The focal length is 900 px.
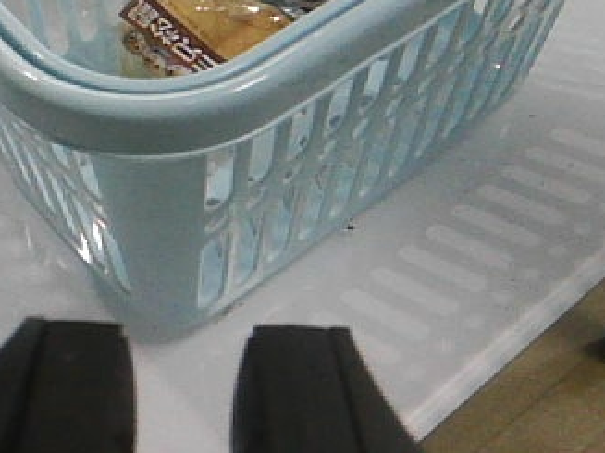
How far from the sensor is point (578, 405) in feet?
4.129

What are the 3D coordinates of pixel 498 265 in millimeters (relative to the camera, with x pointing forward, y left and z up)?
(450, -92, -18)

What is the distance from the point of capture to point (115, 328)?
0.372 ft

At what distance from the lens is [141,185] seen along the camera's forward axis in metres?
0.297

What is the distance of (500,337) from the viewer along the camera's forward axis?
1.399ft

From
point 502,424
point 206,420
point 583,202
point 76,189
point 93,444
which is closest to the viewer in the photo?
point 93,444

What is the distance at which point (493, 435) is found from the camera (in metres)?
1.229

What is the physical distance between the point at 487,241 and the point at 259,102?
22.9 centimetres

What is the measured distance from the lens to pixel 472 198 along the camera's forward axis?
47.2 centimetres

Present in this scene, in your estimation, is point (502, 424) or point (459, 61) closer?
point (459, 61)

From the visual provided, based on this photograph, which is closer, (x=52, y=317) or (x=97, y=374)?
(x=97, y=374)

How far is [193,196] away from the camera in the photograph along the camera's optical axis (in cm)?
30.6

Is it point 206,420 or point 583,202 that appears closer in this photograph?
point 206,420

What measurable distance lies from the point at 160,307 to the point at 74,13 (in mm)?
178

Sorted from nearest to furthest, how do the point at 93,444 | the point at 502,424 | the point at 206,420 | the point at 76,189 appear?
the point at 93,444 < the point at 76,189 < the point at 206,420 < the point at 502,424

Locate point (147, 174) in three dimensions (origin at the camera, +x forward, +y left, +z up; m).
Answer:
(0.290, 0.050, 0.017)

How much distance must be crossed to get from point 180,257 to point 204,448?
0.090m

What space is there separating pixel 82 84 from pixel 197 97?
33 mm

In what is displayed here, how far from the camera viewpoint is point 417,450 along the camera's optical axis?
9.4cm

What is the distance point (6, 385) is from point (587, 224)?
16.04 inches

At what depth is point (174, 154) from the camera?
0.836 feet

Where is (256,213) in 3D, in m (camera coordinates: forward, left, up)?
(0.361, 0.018, 0.005)

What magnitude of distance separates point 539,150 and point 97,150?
0.991 ft
